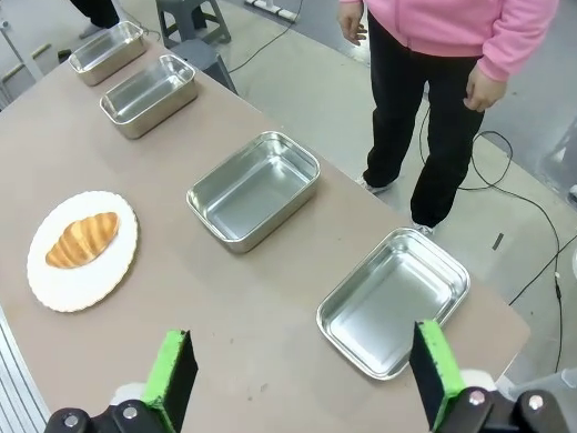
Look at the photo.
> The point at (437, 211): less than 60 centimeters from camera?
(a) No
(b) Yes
(a) No
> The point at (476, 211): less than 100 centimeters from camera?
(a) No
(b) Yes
(a) No
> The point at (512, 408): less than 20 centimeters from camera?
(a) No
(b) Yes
(b) Yes
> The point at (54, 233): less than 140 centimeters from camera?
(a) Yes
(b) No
(a) Yes
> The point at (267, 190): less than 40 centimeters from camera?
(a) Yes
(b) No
(b) No
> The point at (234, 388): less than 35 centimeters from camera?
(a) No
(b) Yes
(a) No
